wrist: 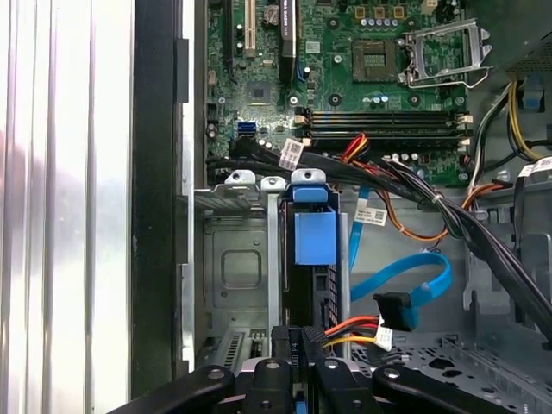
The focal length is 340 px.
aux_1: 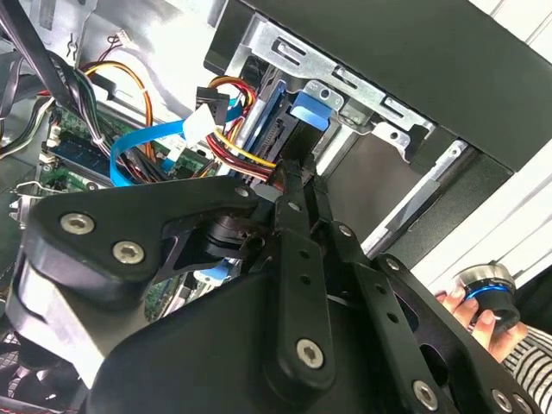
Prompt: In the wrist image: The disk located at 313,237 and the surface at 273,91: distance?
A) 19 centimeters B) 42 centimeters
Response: A

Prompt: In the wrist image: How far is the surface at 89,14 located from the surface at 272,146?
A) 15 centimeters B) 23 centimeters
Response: B

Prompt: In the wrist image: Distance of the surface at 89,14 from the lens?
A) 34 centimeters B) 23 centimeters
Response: A

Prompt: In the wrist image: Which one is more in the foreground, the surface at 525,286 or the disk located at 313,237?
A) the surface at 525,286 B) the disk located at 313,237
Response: B

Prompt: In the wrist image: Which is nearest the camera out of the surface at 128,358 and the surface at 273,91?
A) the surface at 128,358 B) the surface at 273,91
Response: A

